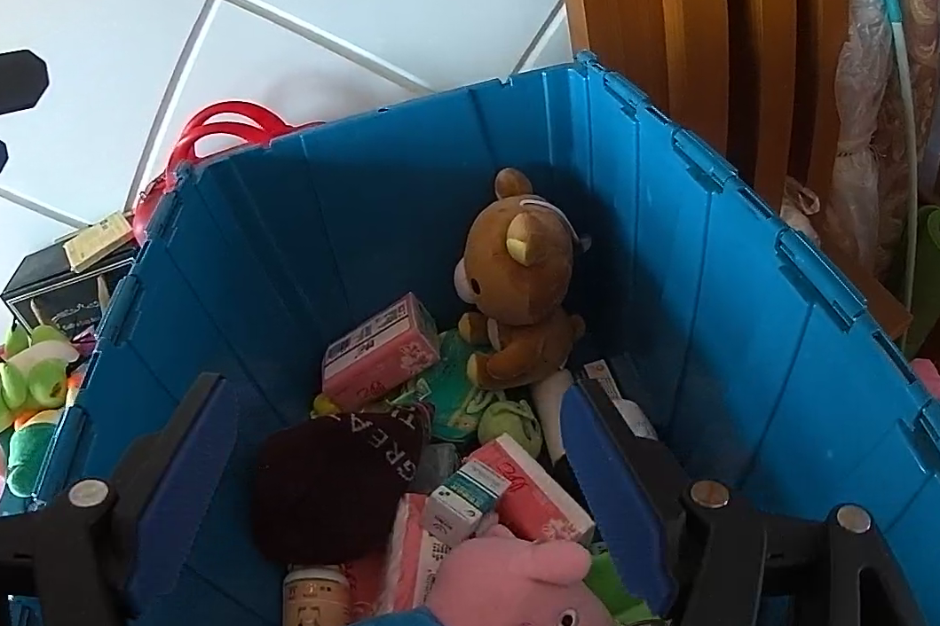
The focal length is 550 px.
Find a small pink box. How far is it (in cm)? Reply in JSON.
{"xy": [397, 343], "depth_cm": 52.3}
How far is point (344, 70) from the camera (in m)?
0.722
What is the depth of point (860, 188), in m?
0.761
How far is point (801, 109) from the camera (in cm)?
69.0
